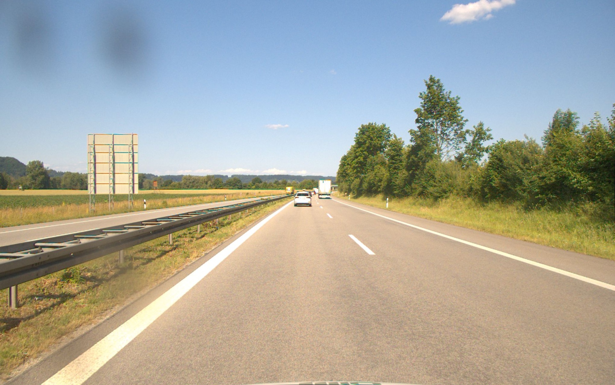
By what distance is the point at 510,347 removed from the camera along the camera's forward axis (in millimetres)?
5232

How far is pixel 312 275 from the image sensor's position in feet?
31.5

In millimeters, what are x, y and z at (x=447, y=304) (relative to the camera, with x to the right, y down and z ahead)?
(1891, 1532, 7227)

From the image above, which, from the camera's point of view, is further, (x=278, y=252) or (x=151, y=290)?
(x=278, y=252)

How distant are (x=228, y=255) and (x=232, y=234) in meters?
5.79

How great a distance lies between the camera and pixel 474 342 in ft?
17.4

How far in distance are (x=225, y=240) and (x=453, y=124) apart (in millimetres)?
43152

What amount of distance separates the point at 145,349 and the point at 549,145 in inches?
947

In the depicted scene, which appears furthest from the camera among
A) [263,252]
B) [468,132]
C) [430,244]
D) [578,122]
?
[468,132]

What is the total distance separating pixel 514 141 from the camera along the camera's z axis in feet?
104

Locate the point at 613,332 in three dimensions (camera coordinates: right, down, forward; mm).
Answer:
(3422, 1549, 5885)

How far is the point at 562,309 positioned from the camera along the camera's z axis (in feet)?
23.1

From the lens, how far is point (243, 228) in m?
21.3

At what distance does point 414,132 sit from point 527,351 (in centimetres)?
4928

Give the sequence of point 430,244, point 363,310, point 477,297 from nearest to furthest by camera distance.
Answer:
1. point 363,310
2. point 477,297
3. point 430,244

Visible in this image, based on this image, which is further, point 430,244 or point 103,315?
point 430,244

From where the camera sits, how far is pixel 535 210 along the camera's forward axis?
26.3 meters

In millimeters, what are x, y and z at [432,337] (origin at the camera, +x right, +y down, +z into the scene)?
(1289, 1505, 5546)

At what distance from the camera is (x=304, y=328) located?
584 centimetres

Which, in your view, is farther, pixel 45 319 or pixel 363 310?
pixel 363 310

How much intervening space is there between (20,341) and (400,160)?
64.5 meters

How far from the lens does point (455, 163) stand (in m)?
45.4

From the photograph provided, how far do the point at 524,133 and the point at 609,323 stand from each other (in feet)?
81.3
